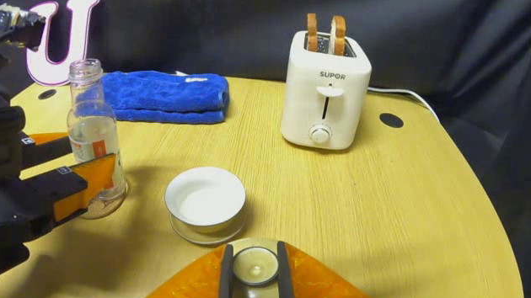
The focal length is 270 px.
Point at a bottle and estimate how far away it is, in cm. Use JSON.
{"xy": [91, 117], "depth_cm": 24.8}
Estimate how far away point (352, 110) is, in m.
0.39
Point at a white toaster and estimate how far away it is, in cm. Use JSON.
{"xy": [327, 79], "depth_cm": 36.6}
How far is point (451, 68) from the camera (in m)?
0.51
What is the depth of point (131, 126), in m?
0.49
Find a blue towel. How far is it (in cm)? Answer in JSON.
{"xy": [151, 96], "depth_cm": 53.7}
